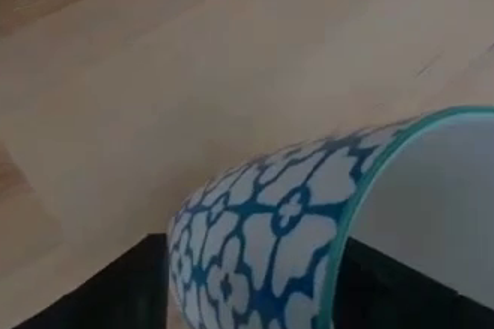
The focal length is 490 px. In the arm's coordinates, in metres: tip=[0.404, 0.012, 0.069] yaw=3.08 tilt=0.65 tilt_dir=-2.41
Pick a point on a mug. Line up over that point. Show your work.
Mug: at (267, 251)
Going straight down, the gripper lands at: (140, 244)
Gap right in the image ≈ -0.005 m, after correcting for the viewing angle (in raw pixels, the point is right of the landing spot)
Gap up in the image ≈ 0.003 m
Image right, in the arm's axes = (cos(yaw), sin(yaw)) = (cos(3.08), sin(3.08)) = (-0.998, 0.062)
Image up, in the arm's axes = (-sin(yaw), cos(yaw)) = (-0.062, -0.998)
Move = gap right × image right + gap up × image up = -0.005 × (-0.998, 0.062) + 0.003 × (-0.062, -0.998) = (0.005, -0.003) m
Target = tip + move = (0.404, 0.012) + (0.005, -0.003) = (0.409, 0.009) m
Distance to move = √(0.005² + (-0.003)²) = 0.006 m
Already lined up (within 0.02 m)? 0.006 < 0.02, so yes
